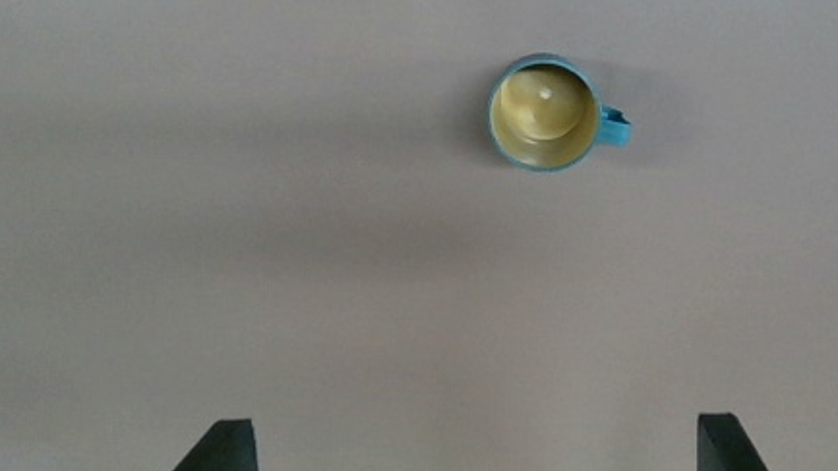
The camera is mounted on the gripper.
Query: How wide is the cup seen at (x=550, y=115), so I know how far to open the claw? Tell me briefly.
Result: For the cup seen at (x=550, y=115), the width is 9.2 centimeters.
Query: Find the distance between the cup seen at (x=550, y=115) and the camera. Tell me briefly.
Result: The cup seen at (x=550, y=115) sits 62.6 centimeters from the camera.
